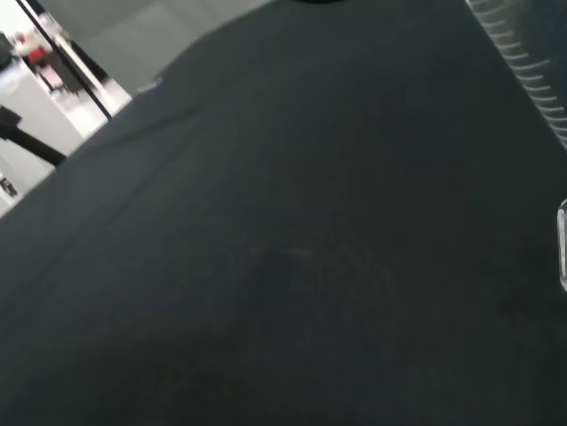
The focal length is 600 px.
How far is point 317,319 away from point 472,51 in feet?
0.701

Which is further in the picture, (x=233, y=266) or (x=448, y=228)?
(x=233, y=266)

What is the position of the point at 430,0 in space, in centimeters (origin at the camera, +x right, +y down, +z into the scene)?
(11.7, -16.9, 48.5)

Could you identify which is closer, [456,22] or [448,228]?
[448,228]

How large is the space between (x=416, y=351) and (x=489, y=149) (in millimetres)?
115

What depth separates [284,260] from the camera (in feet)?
0.950

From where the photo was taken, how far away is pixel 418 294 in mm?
223

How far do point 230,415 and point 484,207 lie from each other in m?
0.128

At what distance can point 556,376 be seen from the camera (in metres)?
0.168

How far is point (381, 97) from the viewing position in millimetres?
384

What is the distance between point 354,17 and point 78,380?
410 millimetres

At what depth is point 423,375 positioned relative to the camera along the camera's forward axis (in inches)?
7.57

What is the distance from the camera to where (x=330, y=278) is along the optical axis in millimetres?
259

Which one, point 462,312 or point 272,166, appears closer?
point 462,312

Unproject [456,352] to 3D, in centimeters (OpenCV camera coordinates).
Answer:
(5.5, 4.4, 19.3)

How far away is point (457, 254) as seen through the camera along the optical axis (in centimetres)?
22.9

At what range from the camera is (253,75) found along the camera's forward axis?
1.932 feet
